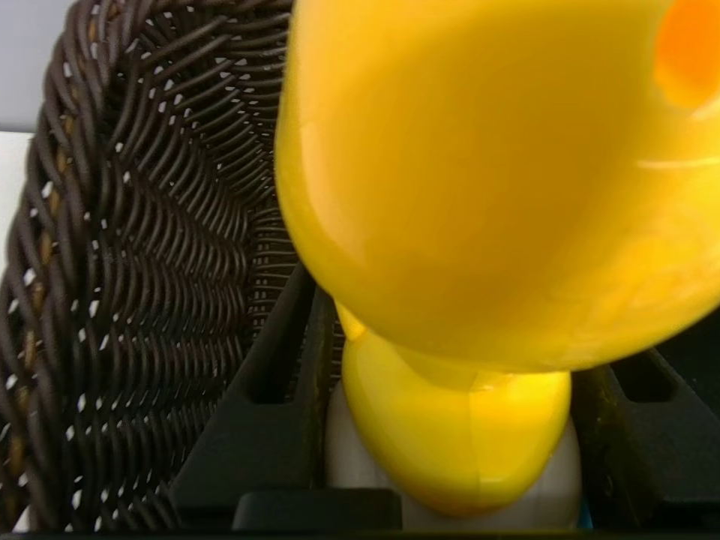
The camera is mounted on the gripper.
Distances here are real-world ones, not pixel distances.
The segment joining the spot at pixel (110, 172) and the spot at pixel (25, 203) has a length of 2.3 centimeters.
The spot at pixel (79, 84) appears at a camera distance of 13.0 centimeters.
Ranking the spot at pixel (30, 342) and the spot at pixel (174, 78) by depth, the farther comes out as the spot at pixel (174, 78).
When the spot at pixel (73, 448) and the spot at pixel (158, 156) are compared by distance to the camera, the closer is the spot at pixel (73, 448).
The distance between the camera and the spot at pixel (110, 172) comes out to 13.7 centimeters.
The distance between the camera and the spot at pixel (25, 203) comes out to 12.1 centimeters.
